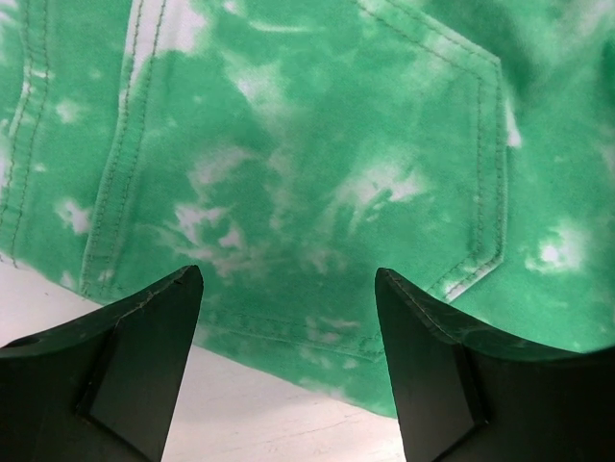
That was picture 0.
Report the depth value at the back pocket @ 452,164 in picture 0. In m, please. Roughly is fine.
0.16
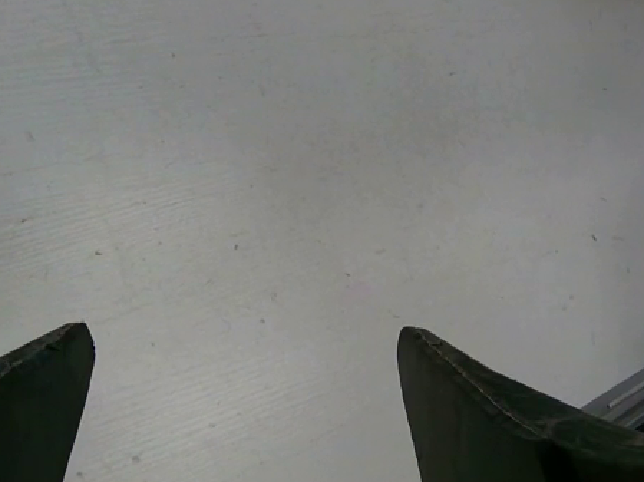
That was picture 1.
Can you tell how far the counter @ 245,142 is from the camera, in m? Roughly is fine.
0.41
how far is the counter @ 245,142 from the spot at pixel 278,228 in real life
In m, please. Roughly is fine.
0.07
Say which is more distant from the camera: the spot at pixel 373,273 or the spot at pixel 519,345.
spot at pixel 519,345
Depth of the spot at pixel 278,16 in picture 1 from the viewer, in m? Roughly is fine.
0.43
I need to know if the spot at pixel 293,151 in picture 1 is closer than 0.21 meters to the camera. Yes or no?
No
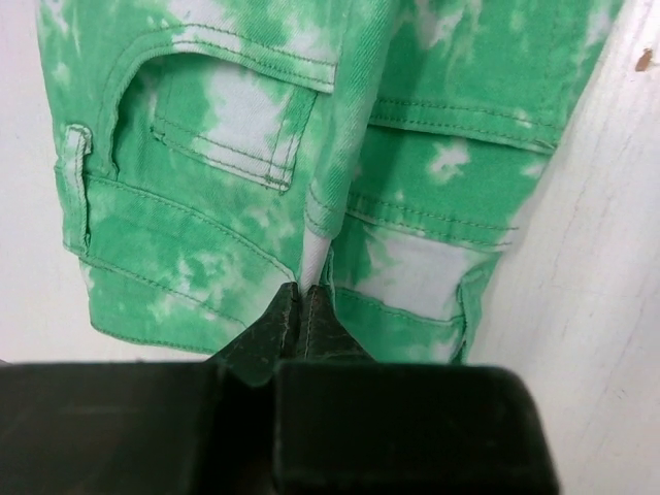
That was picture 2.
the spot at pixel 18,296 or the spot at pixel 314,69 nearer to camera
spot at pixel 314,69
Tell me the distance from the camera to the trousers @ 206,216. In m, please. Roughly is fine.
0.19
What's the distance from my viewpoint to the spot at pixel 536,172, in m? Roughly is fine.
0.15
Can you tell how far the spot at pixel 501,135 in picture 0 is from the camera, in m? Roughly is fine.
0.15
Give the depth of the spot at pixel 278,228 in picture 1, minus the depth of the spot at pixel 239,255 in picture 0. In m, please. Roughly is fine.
0.24
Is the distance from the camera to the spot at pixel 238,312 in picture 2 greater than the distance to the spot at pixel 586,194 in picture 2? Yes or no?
Yes
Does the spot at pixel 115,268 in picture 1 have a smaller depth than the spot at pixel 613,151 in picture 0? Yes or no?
No
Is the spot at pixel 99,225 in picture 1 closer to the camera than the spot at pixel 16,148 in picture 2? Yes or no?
No
